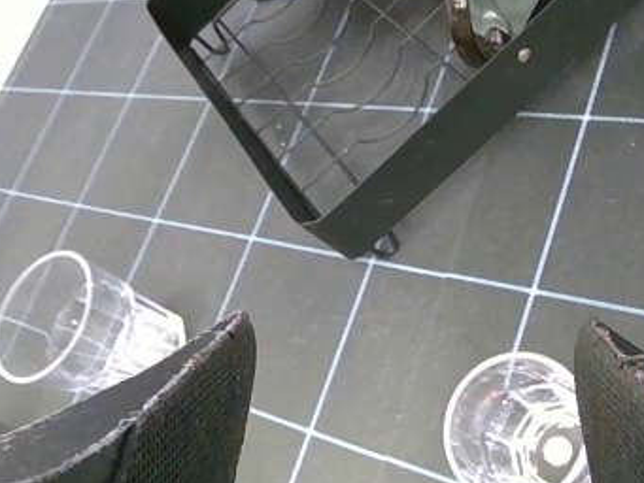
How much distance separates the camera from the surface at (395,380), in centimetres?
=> 41.5
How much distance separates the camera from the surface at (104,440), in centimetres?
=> 8.9
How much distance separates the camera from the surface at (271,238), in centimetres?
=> 51.4
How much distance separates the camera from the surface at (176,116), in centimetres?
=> 63.0
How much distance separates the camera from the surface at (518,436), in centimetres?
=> 35.5
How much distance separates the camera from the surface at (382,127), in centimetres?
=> 49.6
